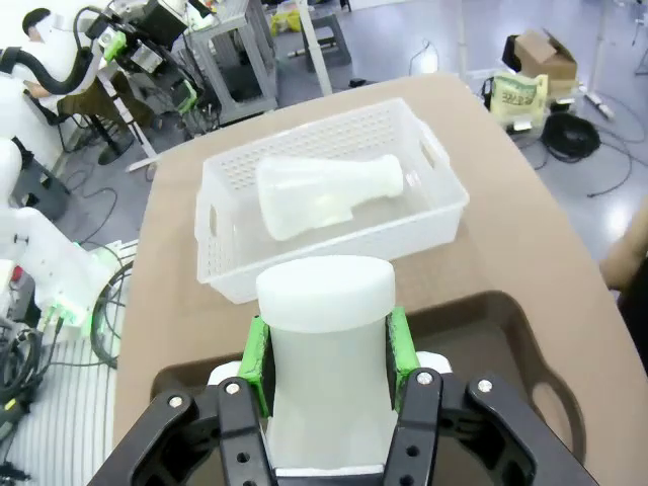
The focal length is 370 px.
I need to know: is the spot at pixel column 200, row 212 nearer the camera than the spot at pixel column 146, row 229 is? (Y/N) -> Y
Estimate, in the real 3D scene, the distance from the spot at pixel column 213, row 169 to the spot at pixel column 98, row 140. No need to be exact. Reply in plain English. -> roughly 318 cm
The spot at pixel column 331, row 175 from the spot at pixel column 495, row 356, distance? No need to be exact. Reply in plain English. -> Just about 26 cm.
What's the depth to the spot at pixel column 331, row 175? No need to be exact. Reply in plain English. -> I'd estimate 40 cm.
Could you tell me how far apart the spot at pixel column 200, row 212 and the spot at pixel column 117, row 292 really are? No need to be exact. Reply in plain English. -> They're about 38 cm apart.
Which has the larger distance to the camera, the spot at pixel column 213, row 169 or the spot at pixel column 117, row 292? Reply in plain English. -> The spot at pixel column 117, row 292, I'd say.
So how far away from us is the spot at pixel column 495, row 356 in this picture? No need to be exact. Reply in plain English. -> 31 cm or so.
